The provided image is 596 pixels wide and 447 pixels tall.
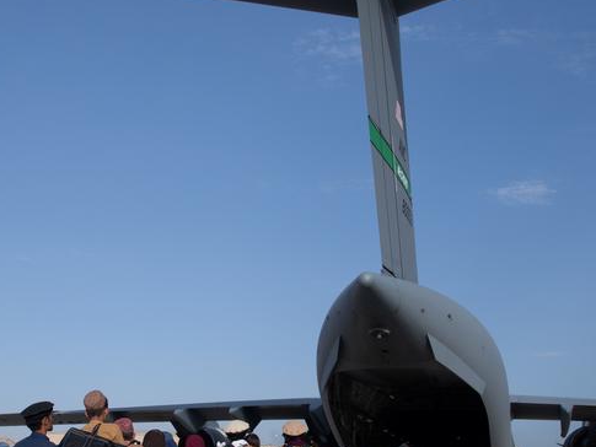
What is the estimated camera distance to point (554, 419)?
19.7 metres

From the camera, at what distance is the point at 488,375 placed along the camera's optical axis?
13457 mm

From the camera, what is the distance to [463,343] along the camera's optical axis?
490 inches

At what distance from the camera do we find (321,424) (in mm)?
17516

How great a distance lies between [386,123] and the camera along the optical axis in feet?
36.9

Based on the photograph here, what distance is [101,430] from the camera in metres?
6.16

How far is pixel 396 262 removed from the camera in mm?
11457

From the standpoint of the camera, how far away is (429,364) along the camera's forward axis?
38.3ft

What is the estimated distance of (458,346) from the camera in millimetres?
12250

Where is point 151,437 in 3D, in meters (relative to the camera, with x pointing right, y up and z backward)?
(-1.04, -1.53, -6.65)
